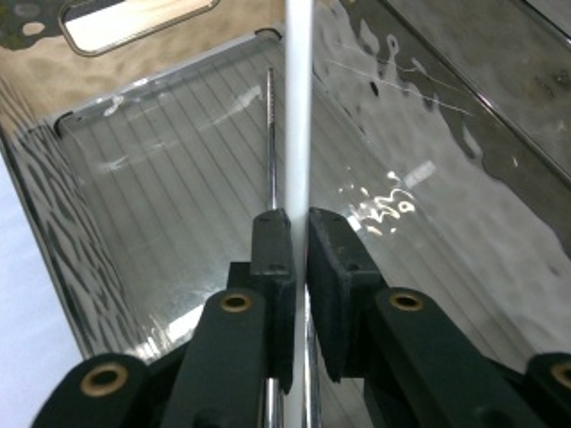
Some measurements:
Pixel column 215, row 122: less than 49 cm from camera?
Yes.
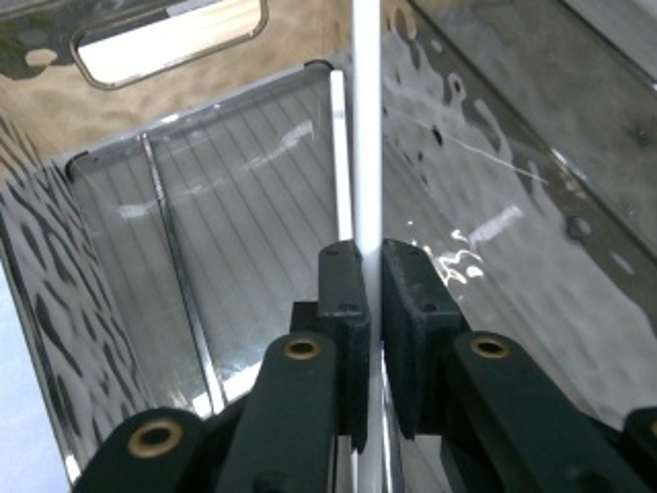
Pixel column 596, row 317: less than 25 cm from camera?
Yes.
